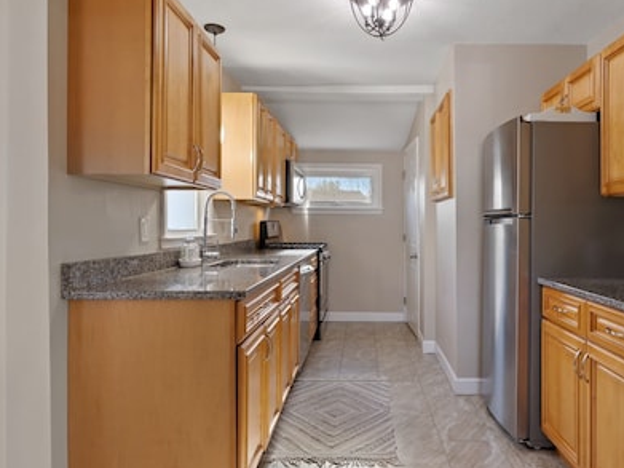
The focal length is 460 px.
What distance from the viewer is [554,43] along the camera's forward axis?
120 inches

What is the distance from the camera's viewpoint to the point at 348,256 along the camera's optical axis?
5763 mm

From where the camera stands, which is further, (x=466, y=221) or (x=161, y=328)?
(x=466, y=221)

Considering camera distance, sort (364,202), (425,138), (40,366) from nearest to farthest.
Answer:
(40,366) < (425,138) < (364,202)

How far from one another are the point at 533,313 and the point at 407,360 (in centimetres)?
184

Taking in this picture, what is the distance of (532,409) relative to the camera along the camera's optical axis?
7.50 ft

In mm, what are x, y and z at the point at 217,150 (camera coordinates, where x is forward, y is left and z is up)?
(2570, 486, 446)

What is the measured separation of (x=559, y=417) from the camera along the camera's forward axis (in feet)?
6.73

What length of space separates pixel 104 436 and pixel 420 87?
140 inches

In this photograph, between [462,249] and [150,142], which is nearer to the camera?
[150,142]

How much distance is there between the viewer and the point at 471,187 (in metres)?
3.11

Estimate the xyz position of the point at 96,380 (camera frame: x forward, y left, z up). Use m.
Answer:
(1.83, 0.77, -0.54)

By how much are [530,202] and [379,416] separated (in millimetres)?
1565

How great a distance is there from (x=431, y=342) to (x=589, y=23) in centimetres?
280

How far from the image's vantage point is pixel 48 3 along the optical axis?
1.76 meters

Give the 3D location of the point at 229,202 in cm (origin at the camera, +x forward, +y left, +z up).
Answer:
(396, 66, 27)

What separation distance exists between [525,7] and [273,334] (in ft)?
7.71

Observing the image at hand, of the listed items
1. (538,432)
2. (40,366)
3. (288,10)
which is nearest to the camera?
(40,366)

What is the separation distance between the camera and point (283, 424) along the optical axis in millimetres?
2770

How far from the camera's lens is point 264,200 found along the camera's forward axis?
13.7 feet

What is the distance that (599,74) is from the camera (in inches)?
86.4

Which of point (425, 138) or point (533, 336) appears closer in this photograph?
point (533, 336)

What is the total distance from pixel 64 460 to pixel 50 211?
0.91m
